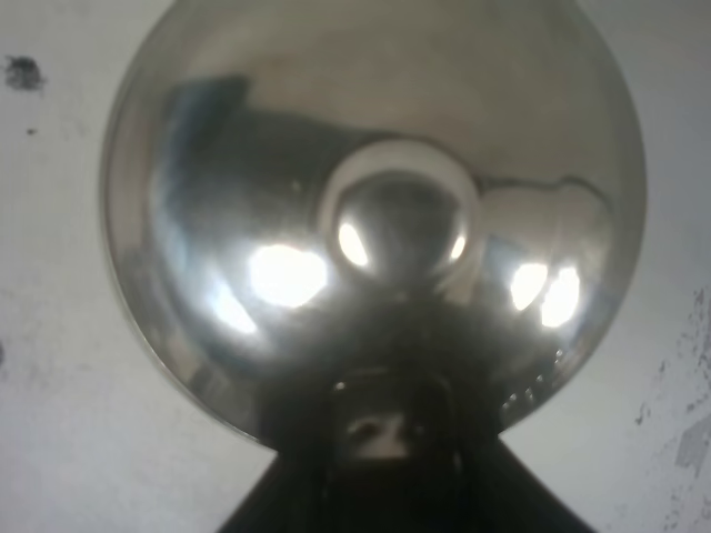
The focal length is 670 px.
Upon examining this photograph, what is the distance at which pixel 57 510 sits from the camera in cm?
18.1

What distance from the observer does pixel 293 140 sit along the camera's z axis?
0.17 m

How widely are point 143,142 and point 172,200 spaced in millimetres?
17

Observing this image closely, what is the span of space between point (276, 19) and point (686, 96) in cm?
11.2

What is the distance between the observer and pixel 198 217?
16.5 cm

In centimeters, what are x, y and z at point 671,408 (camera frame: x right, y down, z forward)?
(8.8, 3.8, 18.7)

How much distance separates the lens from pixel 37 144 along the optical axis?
0.18m

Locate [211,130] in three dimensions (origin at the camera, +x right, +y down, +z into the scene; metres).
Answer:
(-0.035, -0.035, 0.165)

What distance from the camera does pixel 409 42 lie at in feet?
0.55

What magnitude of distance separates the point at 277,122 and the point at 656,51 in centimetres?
10.5

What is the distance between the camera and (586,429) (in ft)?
0.61

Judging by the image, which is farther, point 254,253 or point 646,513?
point 646,513

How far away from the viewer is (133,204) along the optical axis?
0.17 meters

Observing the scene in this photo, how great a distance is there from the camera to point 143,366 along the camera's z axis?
180 millimetres

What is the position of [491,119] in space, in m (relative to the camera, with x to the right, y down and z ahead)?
(0.035, -0.039, 0.172)

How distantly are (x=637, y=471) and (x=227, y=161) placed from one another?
0.14 m

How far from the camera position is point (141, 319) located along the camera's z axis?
0.574 ft

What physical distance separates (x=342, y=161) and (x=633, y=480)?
11.9 cm

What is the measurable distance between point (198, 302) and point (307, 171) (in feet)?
0.14
